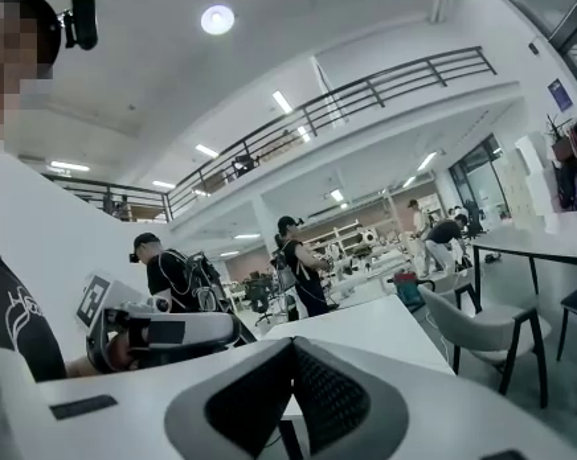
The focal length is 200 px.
The difference in camera distance, the point at x=324, y=102 minus the point at x=352, y=146, is 0.45m.
From where the picture was taken, the point at x=264, y=172 is about 3.39m away.
The point at x=380, y=64 lies at roughly 2.97m from the camera.
Looking through the camera, the point at x=203, y=319 is about 0.15m away.
distance from the point at x=264, y=172 to the point at x=154, y=156 is roughly 3.90m
The camera is separated from the point at x=367, y=64 by 3.07m.
The picture puts the point at x=154, y=156 at a depth of 4.97m.
The segment joining the point at x=380, y=64 and the point at x=352, y=146 has a length of 1.94m.
